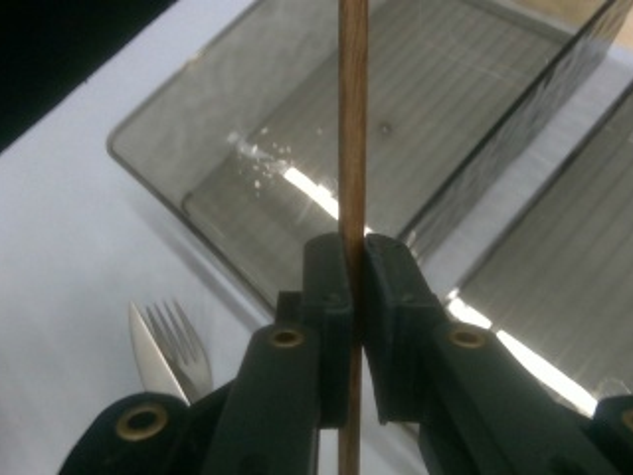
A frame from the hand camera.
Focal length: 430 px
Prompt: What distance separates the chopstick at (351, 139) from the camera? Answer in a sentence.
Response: In this image, the depth of the chopstick at (351, 139) is roughly 0.091 meters.

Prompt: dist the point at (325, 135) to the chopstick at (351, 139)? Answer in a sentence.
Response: A straight line from the point at (325, 135) to the chopstick at (351, 139) would be 0.200 meters long.

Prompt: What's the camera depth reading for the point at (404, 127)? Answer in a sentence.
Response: The point at (404, 127) has a depth from the camera of 0.276 meters.

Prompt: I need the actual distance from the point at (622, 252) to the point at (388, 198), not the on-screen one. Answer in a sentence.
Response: The 3D distance between the point at (622, 252) and the point at (388, 198) comes to 0.125 meters.

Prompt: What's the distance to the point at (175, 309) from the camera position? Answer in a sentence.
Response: The z-distance from the camera to the point at (175, 309) is 0.262 meters.

